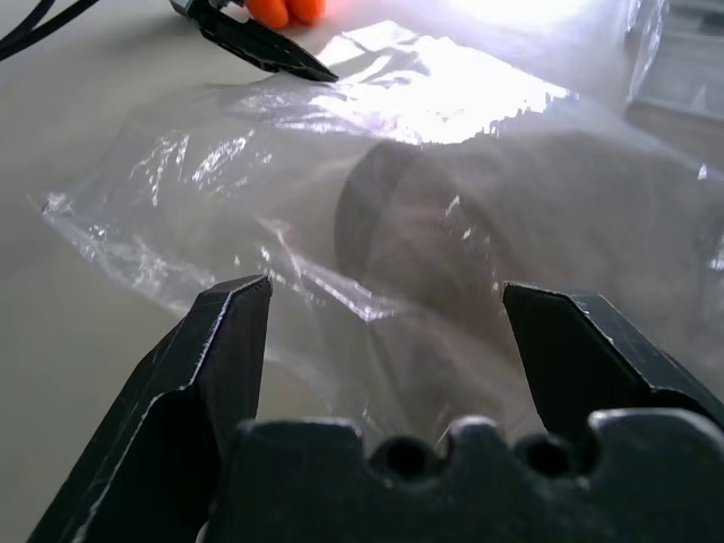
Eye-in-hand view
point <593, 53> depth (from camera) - 29.6 centimeters
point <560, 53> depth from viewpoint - 30.0 centimeters
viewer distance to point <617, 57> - 29.2 centimeters
